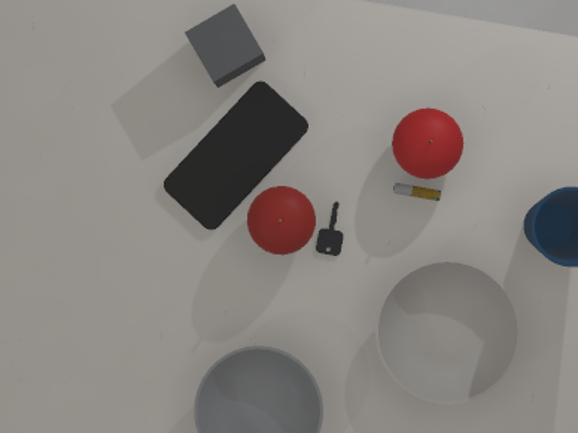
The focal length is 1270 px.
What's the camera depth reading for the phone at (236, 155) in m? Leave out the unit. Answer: 1.22
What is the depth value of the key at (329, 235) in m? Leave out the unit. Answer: 1.22
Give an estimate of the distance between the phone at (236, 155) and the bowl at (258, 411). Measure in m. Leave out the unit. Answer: 0.25
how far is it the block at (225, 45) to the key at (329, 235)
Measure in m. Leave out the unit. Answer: 0.21
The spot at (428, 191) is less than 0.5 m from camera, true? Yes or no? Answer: no
